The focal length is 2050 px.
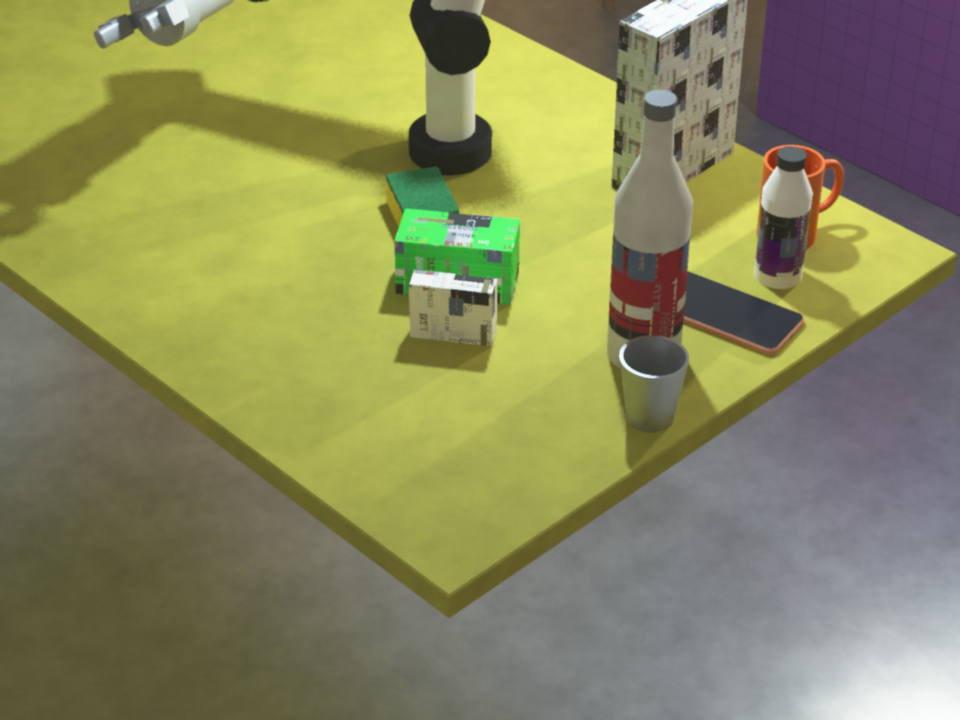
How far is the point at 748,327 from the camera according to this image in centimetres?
212.7

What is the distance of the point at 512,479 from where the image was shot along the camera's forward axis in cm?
195.1

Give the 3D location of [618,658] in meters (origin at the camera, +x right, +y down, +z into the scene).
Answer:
(0.185, 0.399, 2.741)

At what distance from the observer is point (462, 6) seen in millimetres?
2256

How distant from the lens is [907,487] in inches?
118.66

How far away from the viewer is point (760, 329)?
6.971ft

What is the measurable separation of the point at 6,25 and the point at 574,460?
110.3 centimetres

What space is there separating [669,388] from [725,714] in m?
0.832

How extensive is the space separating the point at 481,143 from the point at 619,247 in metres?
0.406

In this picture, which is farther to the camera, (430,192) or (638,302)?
(430,192)

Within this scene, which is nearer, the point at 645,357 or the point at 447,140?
the point at 645,357

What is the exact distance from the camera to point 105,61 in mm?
2571

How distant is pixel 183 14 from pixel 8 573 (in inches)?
39.55

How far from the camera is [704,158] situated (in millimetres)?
2364

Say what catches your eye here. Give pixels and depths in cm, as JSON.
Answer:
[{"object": "phone", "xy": [739, 315], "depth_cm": 214.4}, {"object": "bottle", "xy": [784, 222], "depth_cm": 214.2}]

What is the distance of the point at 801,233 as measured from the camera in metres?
2.157

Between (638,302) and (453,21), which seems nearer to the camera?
(638,302)

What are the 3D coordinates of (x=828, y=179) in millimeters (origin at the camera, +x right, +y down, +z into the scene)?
(623, -322, 3664)
